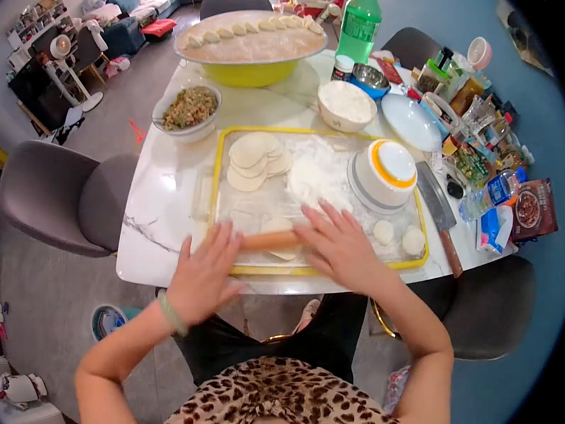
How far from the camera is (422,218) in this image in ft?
1.322

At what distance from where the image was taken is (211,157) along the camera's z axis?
41.9 centimetres

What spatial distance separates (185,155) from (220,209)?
0.164 m

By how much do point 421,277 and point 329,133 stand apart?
0.371 metres

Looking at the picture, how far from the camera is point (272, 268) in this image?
341 millimetres

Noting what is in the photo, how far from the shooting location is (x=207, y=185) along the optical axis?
1.289 ft

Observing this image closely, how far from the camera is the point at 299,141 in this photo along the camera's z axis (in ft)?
1.413

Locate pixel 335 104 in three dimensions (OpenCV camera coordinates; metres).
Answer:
(0.118, -0.225, 0.413)

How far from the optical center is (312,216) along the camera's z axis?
33.1 centimetres

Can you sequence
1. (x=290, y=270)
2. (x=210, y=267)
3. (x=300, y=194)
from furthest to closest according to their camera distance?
1. (x=300, y=194)
2. (x=290, y=270)
3. (x=210, y=267)

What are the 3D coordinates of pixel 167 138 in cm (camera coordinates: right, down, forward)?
(-25.9, -17.1, 42.8)

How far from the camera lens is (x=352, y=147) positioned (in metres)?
0.444

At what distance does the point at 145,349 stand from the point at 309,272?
29.1 cm

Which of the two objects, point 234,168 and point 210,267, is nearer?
point 210,267

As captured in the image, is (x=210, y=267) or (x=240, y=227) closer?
(x=210, y=267)

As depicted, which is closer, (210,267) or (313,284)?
(210,267)

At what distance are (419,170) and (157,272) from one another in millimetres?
620

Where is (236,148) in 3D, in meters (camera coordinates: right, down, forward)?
(-0.088, -0.125, 0.407)

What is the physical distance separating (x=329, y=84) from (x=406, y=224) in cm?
35.0

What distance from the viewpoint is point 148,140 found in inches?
16.81

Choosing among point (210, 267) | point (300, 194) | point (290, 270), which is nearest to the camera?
point (210, 267)

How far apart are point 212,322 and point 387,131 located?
0.694m

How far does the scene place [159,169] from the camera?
405 mm
